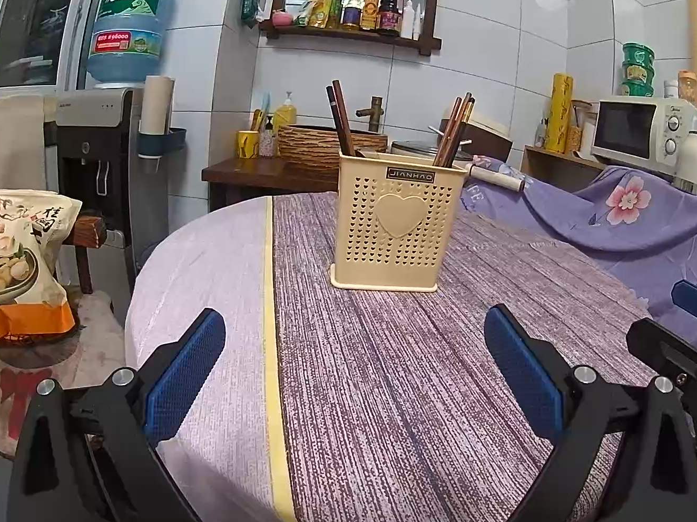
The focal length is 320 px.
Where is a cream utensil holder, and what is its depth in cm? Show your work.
Position in the image: (392, 225)
Edges: (337, 218), (450, 228)
Apparent size = √((450 - 337)² + (228 - 218)²) = 113 px
True size ≈ 13.1 cm
Depth = focal length × true size / apparent size = 320 × 13.1 / 113 = 37.1 cm
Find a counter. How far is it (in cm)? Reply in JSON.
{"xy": [409, 388], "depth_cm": 23.0}
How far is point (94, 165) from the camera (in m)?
0.71
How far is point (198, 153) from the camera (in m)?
0.99
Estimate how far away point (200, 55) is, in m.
0.89
